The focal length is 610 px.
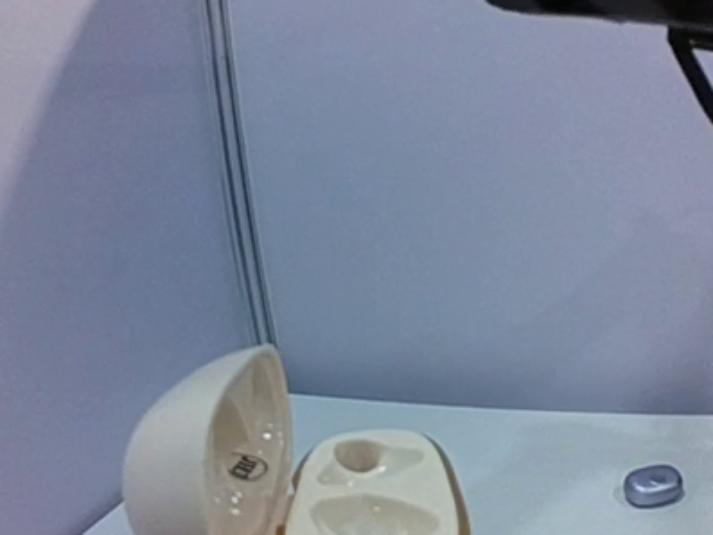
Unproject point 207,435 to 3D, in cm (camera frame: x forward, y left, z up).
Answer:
(7.4, 1.9, -2.1)

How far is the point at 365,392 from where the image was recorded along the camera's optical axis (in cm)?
95.0

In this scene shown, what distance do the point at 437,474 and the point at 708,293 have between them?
0.766 m

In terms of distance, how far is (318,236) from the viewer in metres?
0.911

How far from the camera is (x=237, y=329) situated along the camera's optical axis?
0.951 meters

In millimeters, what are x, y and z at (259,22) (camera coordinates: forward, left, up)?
(858, 146, 366)

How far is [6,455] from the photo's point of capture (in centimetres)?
53.9

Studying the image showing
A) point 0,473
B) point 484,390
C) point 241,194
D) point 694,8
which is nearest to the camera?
point 694,8

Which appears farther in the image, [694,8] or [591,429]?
[591,429]

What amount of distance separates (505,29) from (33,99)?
568 millimetres

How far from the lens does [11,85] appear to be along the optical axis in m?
0.555

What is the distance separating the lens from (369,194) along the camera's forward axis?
861 millimetres

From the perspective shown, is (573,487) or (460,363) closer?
(573,487)

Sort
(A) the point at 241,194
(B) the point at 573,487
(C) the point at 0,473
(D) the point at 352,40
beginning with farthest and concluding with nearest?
(A) the point at 241,194
(D) the point at 352,40
(B) the point at 573,487
(C) the point at 0,473

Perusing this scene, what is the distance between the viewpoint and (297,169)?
0.897m

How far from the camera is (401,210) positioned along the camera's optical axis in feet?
2.781

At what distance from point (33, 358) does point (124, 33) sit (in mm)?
416

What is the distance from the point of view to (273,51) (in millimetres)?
862

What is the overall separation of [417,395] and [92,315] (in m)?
0.491

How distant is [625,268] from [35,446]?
29.06 inches

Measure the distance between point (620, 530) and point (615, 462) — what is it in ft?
0.404

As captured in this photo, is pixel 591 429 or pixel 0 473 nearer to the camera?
pixel 0 473

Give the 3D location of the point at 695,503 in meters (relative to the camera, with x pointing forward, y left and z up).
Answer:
(0.523, -0.344, -0.239)
